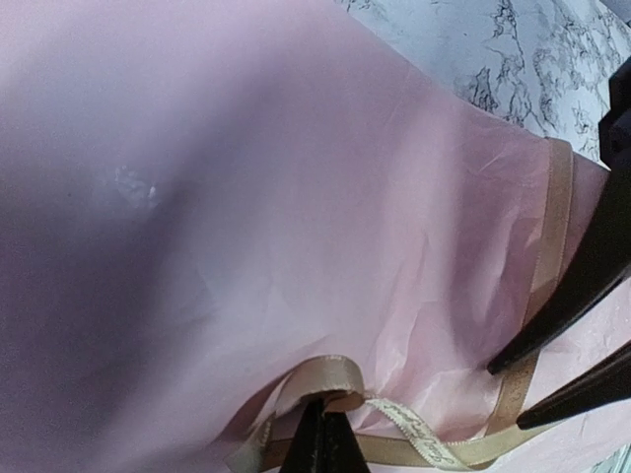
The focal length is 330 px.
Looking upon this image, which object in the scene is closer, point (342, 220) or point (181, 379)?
point (181, 379)

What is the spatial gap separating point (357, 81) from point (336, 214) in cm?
7.6

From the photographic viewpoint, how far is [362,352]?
0.345 feet

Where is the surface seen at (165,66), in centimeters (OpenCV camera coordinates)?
(-7.8, -8.8, 13.8)

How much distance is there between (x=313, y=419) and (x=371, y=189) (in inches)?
3.45

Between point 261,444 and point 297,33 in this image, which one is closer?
point 261,444

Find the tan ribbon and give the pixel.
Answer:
[340,372]

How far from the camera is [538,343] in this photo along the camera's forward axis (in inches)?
3.32

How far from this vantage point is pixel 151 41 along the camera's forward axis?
138mm

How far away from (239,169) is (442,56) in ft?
0.479

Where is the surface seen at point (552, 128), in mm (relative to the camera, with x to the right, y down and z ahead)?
(151, -75, 173)

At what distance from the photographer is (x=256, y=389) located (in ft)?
0.325

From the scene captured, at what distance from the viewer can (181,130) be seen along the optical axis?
0.425ft

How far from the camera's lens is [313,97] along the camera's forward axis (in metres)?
0.144

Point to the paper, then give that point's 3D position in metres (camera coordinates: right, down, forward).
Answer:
[246, 197], at (-0.028, -0.017, 0.121)

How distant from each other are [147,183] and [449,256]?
123mm

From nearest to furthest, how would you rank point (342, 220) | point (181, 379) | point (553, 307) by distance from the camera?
point (553, 307), point (181, 379), point (342, 220)

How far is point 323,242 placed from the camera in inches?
4.66

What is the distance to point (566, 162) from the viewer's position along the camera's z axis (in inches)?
4.47
